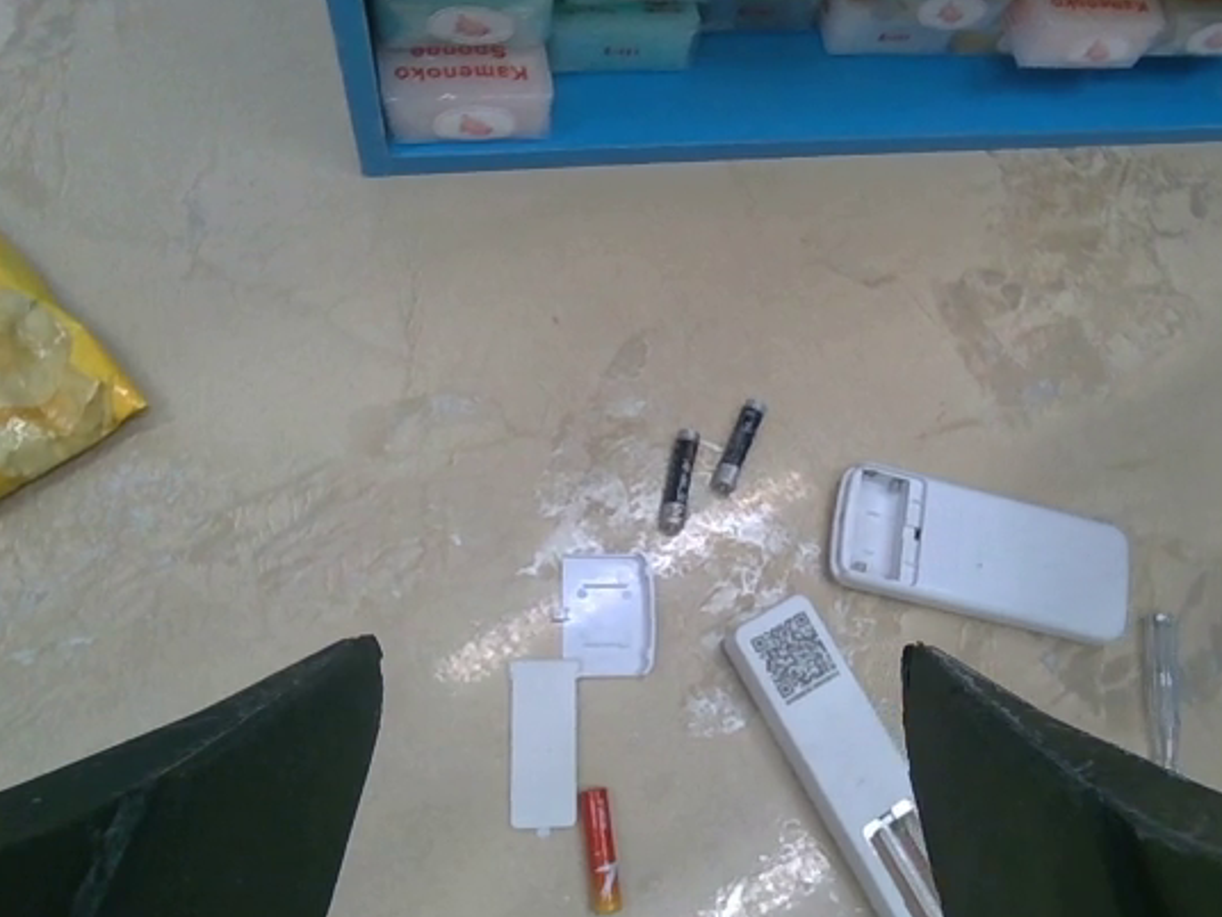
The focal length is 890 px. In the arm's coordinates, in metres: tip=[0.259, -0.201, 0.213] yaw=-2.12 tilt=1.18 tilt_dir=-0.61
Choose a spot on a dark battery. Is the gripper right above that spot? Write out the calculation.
Dark battery: at (751, 416)
Where the gripper would land: (571, 751)
Error right in the picture ≈ 0.070 m
Error up in the picture ≈ 0.142 m
Picture right, in the arm's axes = (cos(yaw), sin(yaw)) = (cos(-2.12), sin(-2.12)) = (-0.522, -0.853)
Picture up, in the arm's axes = (-sin(yaw), cos(yaw)) = (0.853, -0.522)
Move = error right * picture right + error up * picture up = 0.070 * (-0.522, -0.853) + 0.142 * (0.853, -0.522) = (0.085, -0.134) m
Target = tip + move = (0.259, -0.201) + (0.085, -0.134) = (0.344, -0.335) m
Distance to move = sqrt(0.085^2 + (-0.134)^2) = 0.159 m
Lined up (within 0.02 m)? 0.159 >= 0.02, so no
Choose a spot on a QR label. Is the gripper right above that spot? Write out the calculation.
QR label: at (792, 651)
Where the gripper would land: (571, 751)
Error right in the picture ≈ 0.081 m
Error up in the picture ≈ 0.038 m
Picture right, in the arm's axes = (cos(yaw), sin(yaw)) = (cos(-2.12), sin(-2.12)) = (-0.522, -0.853)
Picture up, in the arm's axes = (-sin(yaw), cos(yaw)) = (0.853, -0.522)
Move = error right * picture right + error up * picture up = 0.081 * (-0.522, -0.853) + 0.038 * (0.853, -0.522) = (-0.010, -0.089) m
Target = tip + move = (0.259, -0.201) + (-0.010, -0.089) = (0.249, -0.290) m
Distance to move = sqrt((-0.010)^2 + (-0.089)^2) = 0.090 m
Lined up (within 0.02 m)? 0.090 >= 0.02, so no
